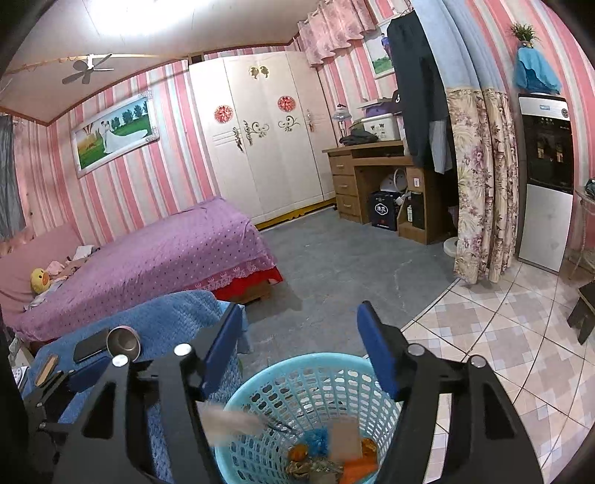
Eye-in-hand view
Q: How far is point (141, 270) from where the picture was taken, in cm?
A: That's 96.0 cm.
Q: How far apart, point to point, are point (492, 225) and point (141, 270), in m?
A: 1.702 m or so.
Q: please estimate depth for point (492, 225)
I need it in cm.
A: Depth: 76.1 cm.
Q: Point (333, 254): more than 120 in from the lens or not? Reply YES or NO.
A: NO
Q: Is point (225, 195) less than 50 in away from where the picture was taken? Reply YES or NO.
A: NO
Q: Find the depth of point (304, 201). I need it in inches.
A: About 107.0 in.
